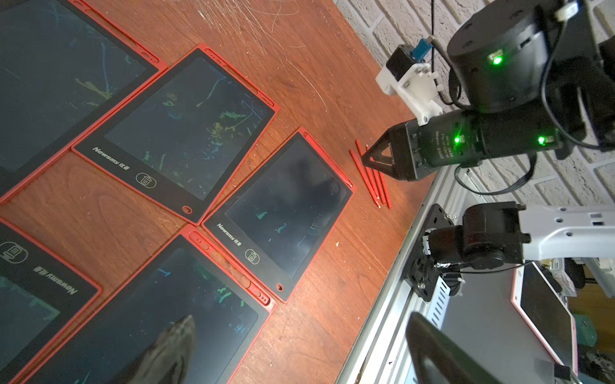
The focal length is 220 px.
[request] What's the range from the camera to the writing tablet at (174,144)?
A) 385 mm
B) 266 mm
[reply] B) 266 mm
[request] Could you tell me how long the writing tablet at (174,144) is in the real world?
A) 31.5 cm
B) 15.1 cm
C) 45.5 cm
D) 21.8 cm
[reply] D) 21.8 cm
